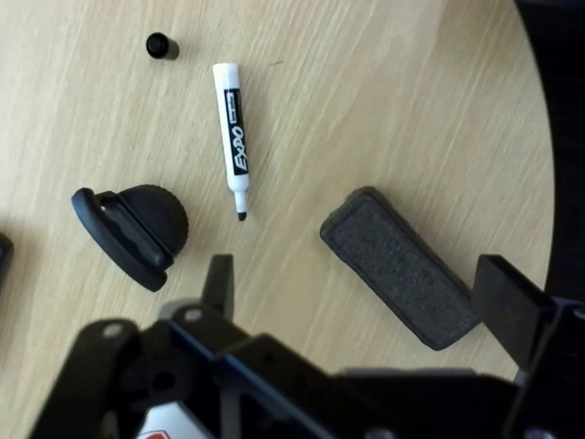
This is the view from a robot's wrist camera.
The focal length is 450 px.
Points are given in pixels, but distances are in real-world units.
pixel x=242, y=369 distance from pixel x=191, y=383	1.3 inches
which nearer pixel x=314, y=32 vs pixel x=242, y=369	pixel x=242, y=369
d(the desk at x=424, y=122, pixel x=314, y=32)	4.1 inches
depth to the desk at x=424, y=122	13.0 inches
